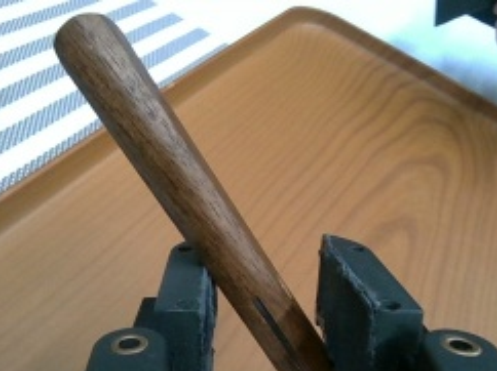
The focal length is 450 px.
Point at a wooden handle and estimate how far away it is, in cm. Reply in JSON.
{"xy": [105, 68], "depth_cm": 8.0}
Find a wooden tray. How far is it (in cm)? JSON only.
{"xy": [360, 152], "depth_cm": 26.5}
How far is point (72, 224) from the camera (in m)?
0.180
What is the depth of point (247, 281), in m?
0.088
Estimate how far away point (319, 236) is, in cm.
21.4
